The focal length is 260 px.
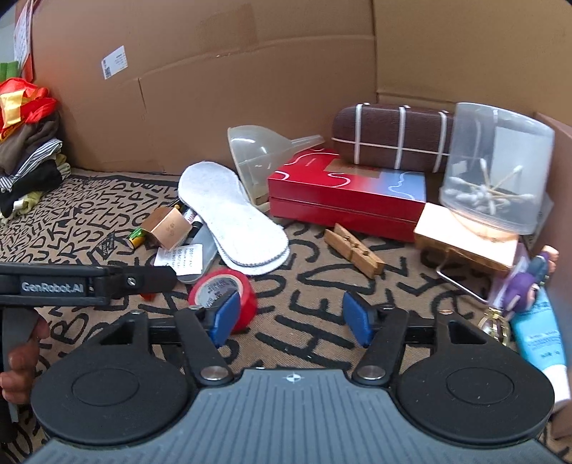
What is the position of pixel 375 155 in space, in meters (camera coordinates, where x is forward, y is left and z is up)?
(0.239, -0.078, 0.073)

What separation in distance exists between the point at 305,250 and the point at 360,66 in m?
0.20

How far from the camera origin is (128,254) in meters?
0.25

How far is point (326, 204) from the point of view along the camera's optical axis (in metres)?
0.23

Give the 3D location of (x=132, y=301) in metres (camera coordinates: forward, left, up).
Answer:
(0.201, 0.144, -0.063)

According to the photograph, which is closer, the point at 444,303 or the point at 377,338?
the point at 377,338

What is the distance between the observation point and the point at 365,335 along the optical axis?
3.80 inches

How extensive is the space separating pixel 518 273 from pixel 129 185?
53.5 centimetres

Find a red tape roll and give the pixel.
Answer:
(224, 287)

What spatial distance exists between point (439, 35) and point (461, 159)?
0.13 m

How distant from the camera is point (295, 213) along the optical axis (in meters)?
0.25

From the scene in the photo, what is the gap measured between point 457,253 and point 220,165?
0.31 m

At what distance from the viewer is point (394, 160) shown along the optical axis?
237 mm

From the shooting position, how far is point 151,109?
0.35 metres

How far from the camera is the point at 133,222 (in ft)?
1.02

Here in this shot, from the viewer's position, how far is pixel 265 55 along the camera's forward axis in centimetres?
25.5

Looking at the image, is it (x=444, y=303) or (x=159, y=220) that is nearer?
(x=444, y=303)
